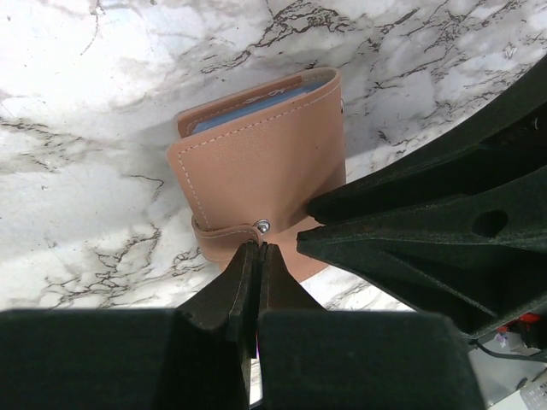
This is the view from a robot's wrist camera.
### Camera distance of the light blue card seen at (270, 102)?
Close to 13.9 centimetres.

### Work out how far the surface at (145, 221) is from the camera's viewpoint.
I'd estimate 15.8 centimetres.

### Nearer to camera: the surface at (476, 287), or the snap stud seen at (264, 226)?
I'd say the surface at (476, 287).

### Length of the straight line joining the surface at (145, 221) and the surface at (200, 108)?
Estimated: 6.0 centimetres.

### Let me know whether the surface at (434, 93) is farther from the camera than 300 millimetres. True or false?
False

